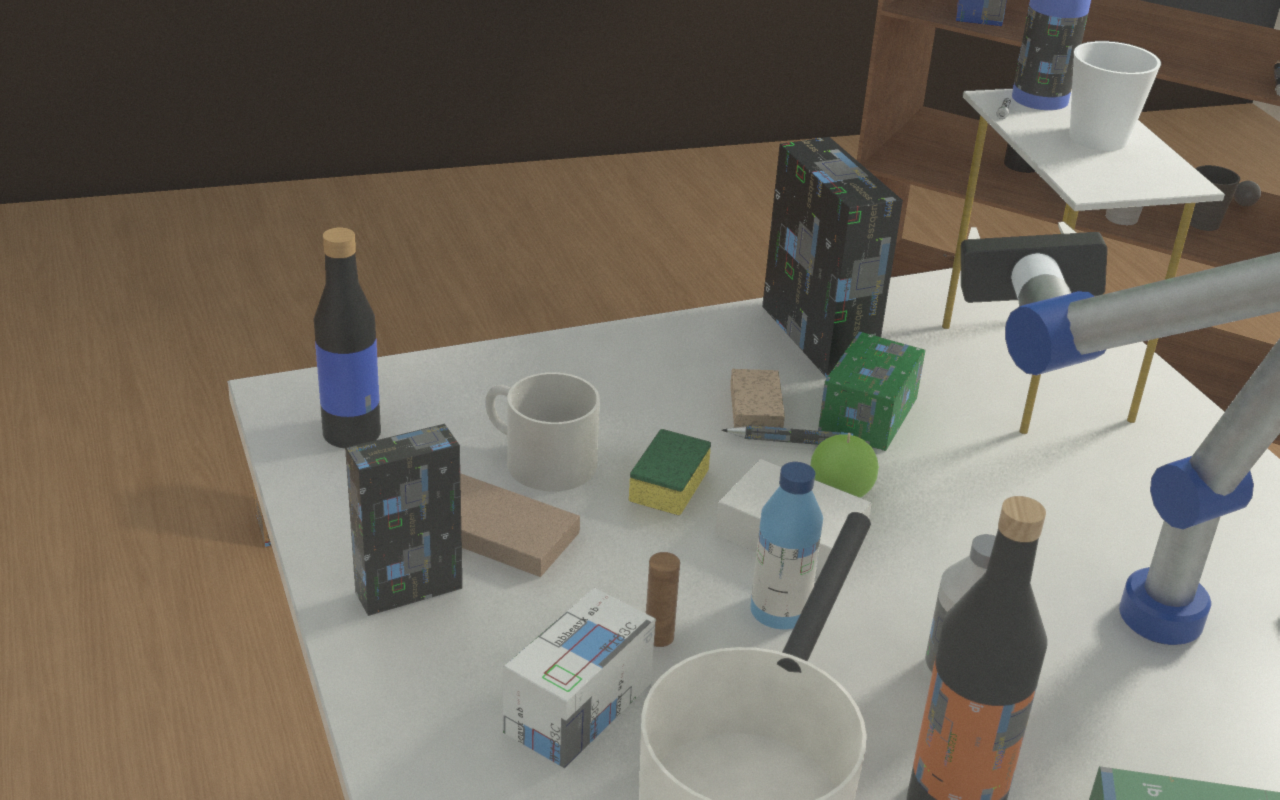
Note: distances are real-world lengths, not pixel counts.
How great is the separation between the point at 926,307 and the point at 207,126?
2525 mm

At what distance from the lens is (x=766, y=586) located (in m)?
1.399

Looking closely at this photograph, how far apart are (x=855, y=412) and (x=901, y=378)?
0.201ft

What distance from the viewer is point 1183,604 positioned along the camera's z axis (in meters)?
1.417

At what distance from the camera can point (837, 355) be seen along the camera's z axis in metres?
1.752

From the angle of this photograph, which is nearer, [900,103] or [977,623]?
[977,623]

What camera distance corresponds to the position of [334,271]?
151.4 centimetres

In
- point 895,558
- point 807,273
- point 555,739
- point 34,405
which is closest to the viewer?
point 555,739

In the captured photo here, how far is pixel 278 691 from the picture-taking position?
2.556 m

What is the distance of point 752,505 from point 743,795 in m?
0.329

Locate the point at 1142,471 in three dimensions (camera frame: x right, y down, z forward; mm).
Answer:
(525, 75, 1647)

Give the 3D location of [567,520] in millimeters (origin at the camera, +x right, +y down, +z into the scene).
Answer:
(-69, 115, 1498)

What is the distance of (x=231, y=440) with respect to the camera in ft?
10.223

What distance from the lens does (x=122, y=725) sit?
2.479 m

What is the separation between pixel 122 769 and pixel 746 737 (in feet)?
4.719

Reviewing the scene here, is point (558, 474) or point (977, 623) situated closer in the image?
point (977, 623)

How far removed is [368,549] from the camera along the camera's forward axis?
4.478ft
